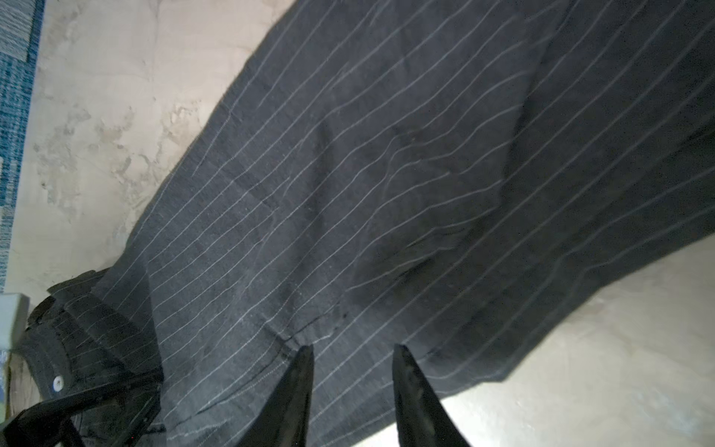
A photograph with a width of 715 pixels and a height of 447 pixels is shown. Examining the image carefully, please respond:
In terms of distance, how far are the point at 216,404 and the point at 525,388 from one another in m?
0.198

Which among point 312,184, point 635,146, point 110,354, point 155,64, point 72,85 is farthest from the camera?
point 72,85

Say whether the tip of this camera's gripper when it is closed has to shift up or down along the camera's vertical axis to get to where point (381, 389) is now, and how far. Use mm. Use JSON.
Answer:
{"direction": "down", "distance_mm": 37}

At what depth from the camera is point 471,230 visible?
130 millimetres

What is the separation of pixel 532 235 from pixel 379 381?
107mm

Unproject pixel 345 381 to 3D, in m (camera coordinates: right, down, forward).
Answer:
(-0.005, 0.088, 0.146)

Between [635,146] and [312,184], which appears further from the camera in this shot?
[312,184]

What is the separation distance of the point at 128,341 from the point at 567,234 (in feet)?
1.081

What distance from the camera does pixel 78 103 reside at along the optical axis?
297 mm

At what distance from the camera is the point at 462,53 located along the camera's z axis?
13.7cm

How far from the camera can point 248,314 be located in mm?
173

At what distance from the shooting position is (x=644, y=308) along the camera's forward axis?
11.3 cm

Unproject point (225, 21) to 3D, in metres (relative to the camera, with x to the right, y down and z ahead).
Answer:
(-0.110, -0.160, 0.216)

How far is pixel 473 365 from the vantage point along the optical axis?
0.401 ft

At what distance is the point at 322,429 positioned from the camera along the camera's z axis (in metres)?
0.152

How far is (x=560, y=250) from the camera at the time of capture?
11.9 cm

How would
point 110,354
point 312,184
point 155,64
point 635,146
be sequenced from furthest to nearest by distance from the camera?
1. point 155,64
2. point 110,354
3. point 312,184
4. point 635,146

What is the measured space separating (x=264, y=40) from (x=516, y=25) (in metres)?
0.167

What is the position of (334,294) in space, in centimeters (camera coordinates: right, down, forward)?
(-1.2, 4.3, 15.8)

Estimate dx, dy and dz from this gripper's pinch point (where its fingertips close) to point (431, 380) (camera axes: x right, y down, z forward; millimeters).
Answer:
(40, 24, 30)

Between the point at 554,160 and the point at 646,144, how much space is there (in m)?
0.034

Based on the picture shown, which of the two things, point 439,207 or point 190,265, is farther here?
point 190,265

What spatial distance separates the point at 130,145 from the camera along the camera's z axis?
25.6 cm

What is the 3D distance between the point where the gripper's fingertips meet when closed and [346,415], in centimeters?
7.7

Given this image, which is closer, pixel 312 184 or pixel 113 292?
pixel 312 184

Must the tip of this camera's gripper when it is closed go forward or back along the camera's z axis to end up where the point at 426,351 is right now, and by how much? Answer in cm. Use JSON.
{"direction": "forward", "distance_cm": 3.2}

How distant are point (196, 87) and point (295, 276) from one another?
0.614 feet
